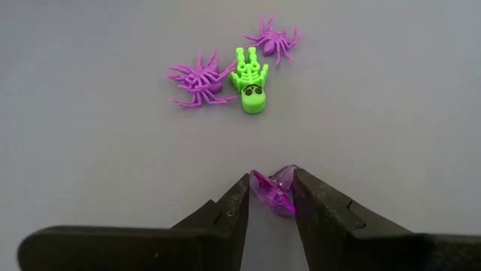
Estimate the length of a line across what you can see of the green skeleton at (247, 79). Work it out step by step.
True span: about 1.7 cm
Opposite edges: (230, 78), (264, 81)
Span in the image = sqrt((264 - 230)^2 + (81 - 78)^2) = 34 px
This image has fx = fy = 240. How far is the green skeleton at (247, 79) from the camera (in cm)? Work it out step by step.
Depth = focal length * true span / span in the image = 240 * 1.7 / 34 = 12.0 cm
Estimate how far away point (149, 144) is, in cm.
11.3
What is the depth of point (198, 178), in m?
0.108
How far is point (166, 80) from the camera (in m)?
0.126
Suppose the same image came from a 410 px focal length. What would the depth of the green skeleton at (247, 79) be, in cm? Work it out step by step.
Depth = focal length * true span / span in the image = 410 * 1.7 / 34 = 20.5 cm
